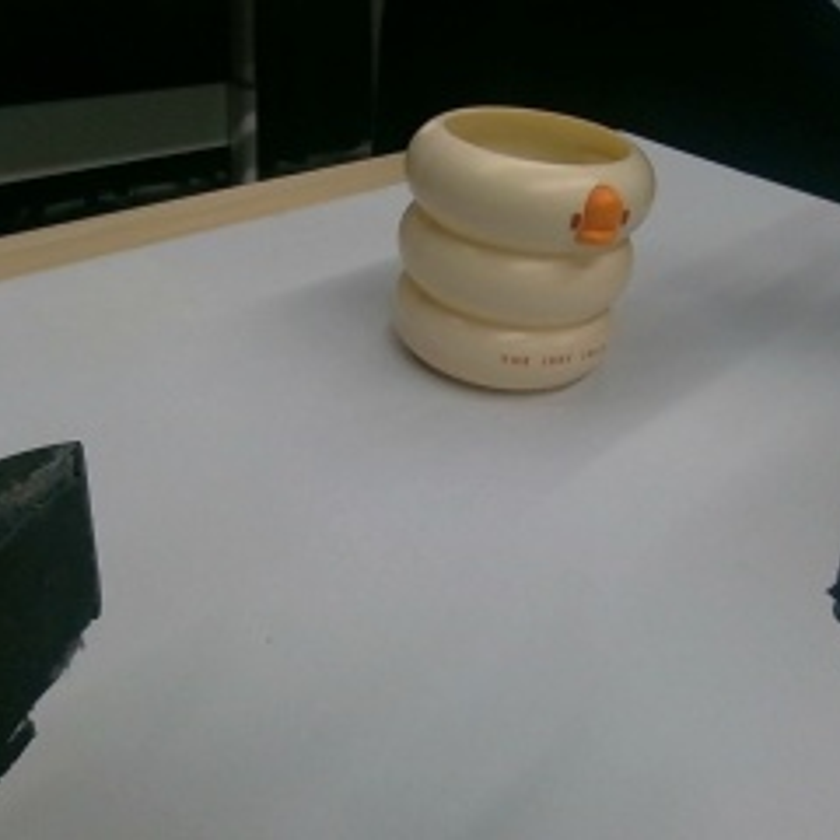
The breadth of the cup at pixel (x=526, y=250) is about 9.5 cm.
